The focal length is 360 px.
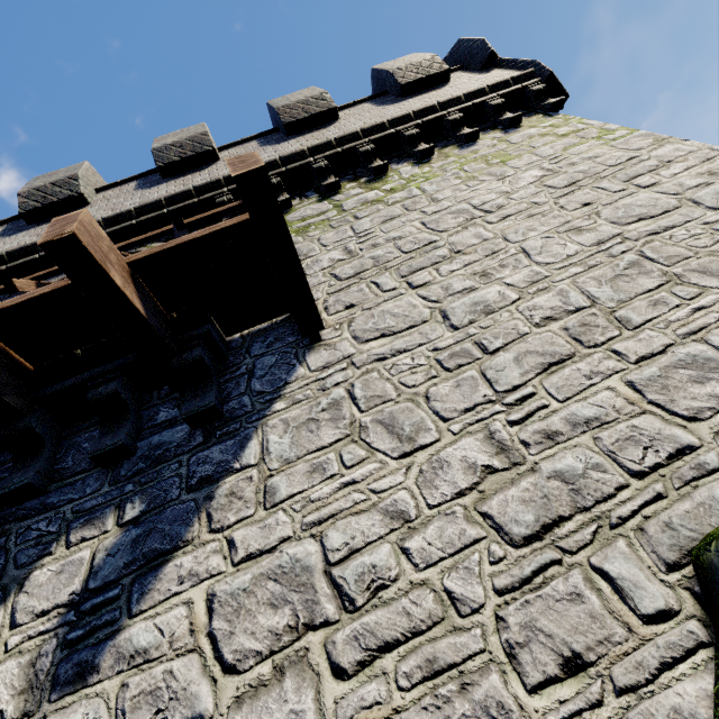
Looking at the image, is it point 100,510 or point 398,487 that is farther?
point 100,510

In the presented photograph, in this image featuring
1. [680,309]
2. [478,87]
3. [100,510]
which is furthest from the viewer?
[478,87]

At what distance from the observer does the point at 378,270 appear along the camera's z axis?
476 centimetres

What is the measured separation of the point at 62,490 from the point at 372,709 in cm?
323

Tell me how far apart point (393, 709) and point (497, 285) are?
3.71m

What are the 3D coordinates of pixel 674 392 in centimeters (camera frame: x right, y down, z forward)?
(244, 26, 278)

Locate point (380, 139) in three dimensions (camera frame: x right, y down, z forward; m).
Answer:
(0.43, -4.51, 7.38)

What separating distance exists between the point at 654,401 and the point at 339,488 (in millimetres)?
2514

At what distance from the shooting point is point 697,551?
80.3 inches

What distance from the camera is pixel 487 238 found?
4746mm

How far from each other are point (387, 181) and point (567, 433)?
223 inches

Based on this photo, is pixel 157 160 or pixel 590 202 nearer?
pixel 590 202

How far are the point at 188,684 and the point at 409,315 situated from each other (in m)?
3.46

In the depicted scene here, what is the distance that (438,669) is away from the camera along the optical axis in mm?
1976

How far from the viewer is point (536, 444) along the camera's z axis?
272 cm

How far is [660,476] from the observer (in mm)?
2402

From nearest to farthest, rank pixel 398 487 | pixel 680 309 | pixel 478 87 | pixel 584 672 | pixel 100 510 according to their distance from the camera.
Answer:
pixel 584 672
pixel 398 487
pixel 100 510
pixel 680 309
pixel 478 87

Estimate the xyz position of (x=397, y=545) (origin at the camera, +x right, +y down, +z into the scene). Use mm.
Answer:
(256, 1263, 2441)

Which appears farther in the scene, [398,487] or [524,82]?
[524,82]

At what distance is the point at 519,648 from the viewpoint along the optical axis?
1.96 metres

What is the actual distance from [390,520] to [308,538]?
0.61m

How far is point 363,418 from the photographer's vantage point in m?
3.20

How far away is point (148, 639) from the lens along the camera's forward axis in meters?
2.36
